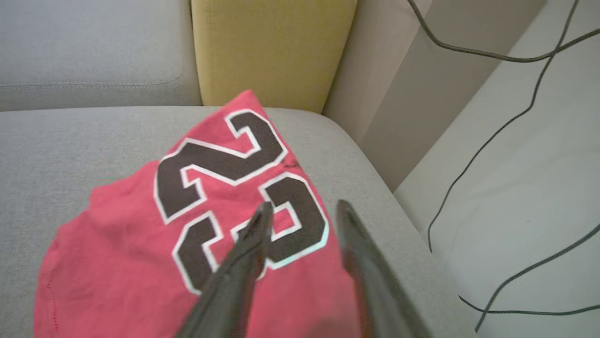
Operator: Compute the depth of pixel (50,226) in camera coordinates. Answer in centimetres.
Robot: 21.4 cm
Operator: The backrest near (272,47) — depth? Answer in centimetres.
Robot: 44.1 cm
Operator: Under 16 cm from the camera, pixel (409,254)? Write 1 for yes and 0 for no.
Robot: 0
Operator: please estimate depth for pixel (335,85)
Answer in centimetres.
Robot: 56.0 cm
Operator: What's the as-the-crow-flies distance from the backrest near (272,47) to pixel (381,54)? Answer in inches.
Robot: 8.1 in
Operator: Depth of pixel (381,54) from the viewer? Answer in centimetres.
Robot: 42.0 cm
